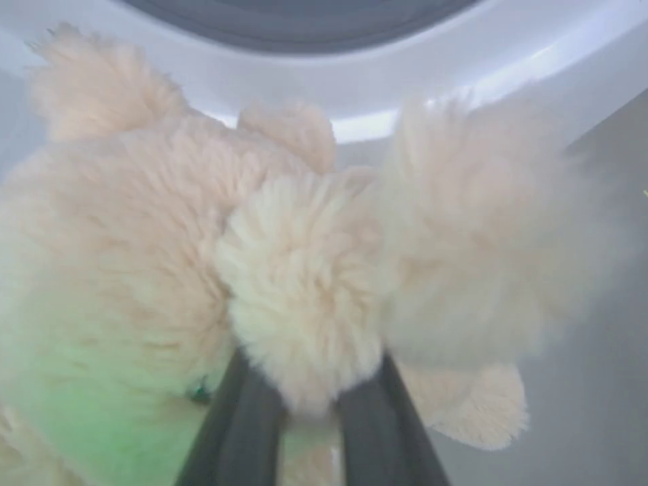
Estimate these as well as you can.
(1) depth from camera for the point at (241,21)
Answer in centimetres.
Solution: 20.5 cm
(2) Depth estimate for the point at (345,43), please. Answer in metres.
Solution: 0.219 m
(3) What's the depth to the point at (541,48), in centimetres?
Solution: 22.0 cm
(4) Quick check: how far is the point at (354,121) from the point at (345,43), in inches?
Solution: 2.8 in
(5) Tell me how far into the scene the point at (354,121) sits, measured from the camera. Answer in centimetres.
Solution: 28.2 cm
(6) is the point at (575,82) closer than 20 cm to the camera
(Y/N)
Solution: N
